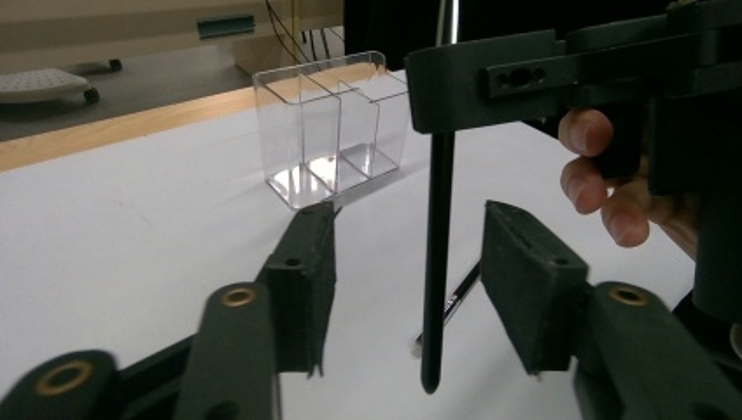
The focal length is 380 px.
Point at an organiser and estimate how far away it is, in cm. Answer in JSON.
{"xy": [333, 132], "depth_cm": 30.4}
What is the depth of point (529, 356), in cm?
7.9
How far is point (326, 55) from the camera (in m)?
1.805
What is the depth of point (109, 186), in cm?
33.3
